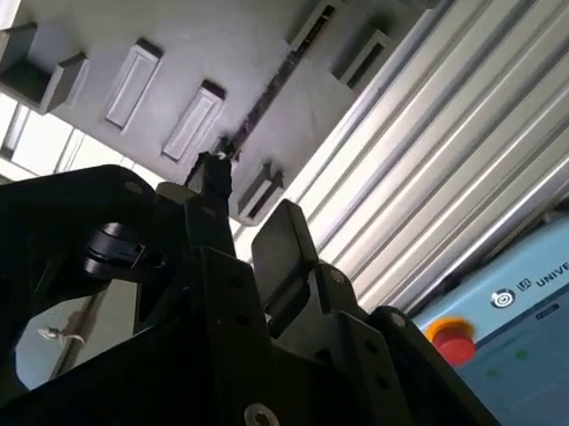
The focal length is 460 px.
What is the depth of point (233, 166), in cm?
31.7
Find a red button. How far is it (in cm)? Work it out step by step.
Pixel: (452, 340)
Edges: (443, 329), (469, 360)
Size in the image = sqrt((469 - 443)^2 + (360 - 329)^2) = 40 px
True size ≈ 3.0 cm
Depth = focal length * true size / size in the image = 460 * 3.0 / 40 = 34.5 cm
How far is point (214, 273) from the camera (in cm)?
8.8
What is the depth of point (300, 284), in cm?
12.0
